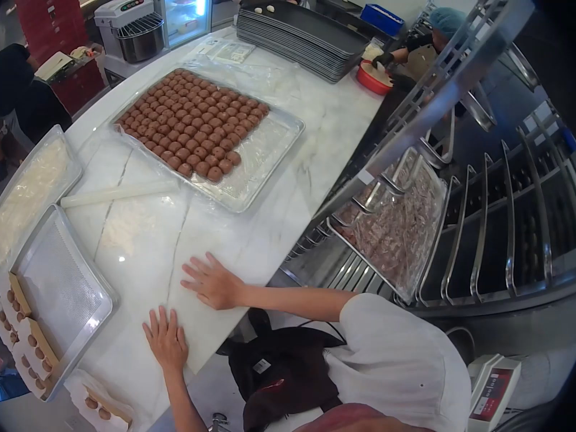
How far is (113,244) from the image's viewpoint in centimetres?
45.2

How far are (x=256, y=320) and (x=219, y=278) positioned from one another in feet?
2.966

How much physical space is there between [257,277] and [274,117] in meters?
0.518

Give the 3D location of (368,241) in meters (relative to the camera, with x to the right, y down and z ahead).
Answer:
(0.244, 0.075, 0.637)

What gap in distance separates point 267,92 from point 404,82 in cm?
72.1

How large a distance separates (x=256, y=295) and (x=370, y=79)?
3.456 feet

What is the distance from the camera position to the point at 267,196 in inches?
23.90

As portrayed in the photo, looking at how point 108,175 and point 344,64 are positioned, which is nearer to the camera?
point 108,175

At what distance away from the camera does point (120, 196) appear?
495 mm

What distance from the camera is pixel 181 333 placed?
0.432 meters

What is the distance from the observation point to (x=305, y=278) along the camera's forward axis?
1.396m

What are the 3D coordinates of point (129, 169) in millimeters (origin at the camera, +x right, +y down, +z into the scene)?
(-458, -138, 514)

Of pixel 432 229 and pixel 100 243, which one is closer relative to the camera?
pixel 100 243

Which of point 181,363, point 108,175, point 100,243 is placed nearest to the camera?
point 181,363

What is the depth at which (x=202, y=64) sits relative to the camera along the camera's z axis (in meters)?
0.712

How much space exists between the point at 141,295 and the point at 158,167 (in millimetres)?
350

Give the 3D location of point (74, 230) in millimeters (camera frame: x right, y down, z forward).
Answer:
(-625, 42, 421)

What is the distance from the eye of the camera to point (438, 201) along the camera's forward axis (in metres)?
0.784

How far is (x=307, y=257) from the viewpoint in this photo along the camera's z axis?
59.49 inches

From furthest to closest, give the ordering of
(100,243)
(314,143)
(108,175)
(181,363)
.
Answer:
1. (314,143)
2. (108,175)
3. (100,243)
4. (181,363)

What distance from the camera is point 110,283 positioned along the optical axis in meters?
0.422

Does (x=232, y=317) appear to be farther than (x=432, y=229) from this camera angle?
No

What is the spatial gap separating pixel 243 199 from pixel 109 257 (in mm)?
408
